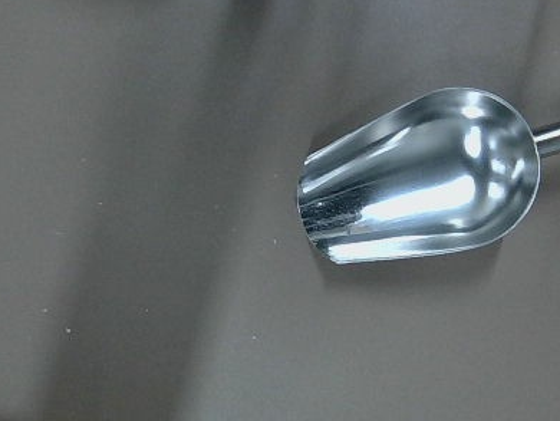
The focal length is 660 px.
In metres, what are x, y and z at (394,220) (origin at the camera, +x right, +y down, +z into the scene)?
(0.071, 0.006, 0.409)

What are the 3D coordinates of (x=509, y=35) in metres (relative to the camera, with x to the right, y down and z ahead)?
(0.152, -0.116, 0.439)

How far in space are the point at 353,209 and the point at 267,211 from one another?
57mm

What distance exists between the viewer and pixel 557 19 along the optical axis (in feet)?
1.44

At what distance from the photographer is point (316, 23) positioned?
44.1 centimetres

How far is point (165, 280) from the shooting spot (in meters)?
0.43

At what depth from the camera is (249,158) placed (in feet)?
1.42

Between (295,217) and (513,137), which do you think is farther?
(295,217)

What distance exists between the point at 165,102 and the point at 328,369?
20.2cm

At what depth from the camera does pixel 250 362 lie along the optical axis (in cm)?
42.1

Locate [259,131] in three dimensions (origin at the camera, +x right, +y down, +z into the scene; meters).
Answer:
(-0.013, -0.051, 0.435)

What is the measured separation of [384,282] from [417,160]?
0.266ft

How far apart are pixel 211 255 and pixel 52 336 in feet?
0.37

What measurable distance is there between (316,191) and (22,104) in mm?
198

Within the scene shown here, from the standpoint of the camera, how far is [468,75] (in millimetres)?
437

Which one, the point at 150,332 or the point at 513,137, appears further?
the point at 150,332

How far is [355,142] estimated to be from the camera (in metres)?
0.41

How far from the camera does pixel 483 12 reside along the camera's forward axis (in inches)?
17.33

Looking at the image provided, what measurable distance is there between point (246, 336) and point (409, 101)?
18.7cm

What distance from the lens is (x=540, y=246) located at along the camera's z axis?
1.395 feet

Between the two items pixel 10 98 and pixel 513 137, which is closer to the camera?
pixel 513 137
